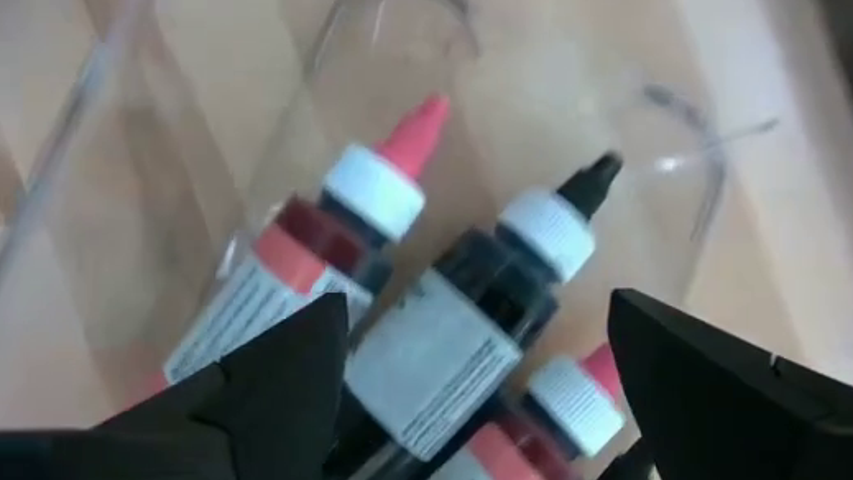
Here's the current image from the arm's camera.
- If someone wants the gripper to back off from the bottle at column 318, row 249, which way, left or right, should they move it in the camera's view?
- right
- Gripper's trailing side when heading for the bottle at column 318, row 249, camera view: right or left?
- right
